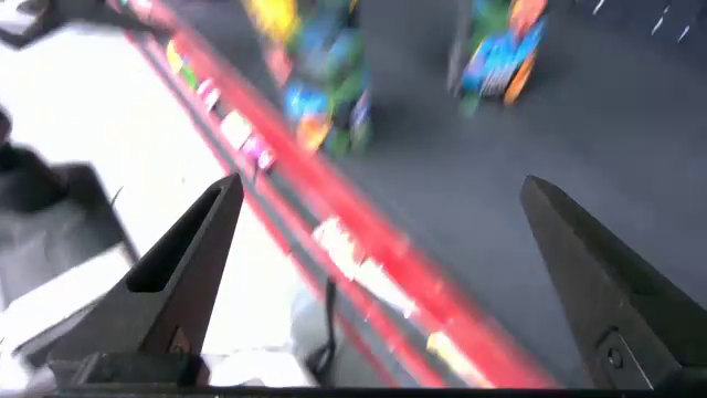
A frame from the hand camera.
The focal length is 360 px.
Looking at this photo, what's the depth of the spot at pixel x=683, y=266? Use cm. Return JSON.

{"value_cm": 19.6}

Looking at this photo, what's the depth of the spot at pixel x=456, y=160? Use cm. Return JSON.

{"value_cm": 25.3}

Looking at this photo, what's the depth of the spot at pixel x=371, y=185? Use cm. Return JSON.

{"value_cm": 25.7}

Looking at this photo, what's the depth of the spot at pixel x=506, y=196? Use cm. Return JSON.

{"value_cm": 23.1}

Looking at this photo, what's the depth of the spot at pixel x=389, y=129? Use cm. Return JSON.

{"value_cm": 28.0}

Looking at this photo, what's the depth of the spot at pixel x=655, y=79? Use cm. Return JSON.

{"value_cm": 27.1}

